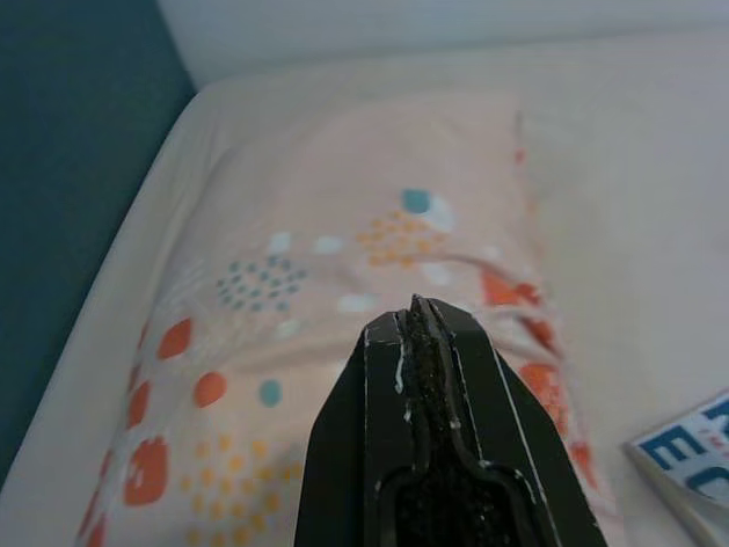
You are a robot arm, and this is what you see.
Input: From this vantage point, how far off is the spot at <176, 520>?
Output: 22.8 cm, roughly.
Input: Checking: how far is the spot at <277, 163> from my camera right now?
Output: That's 40.6 cm.
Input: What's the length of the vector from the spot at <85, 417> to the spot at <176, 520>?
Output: My estimate is 30.7 cm.
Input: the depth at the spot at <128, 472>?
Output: It's 25.8 cm away.
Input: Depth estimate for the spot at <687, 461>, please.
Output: About 33.9 cm.
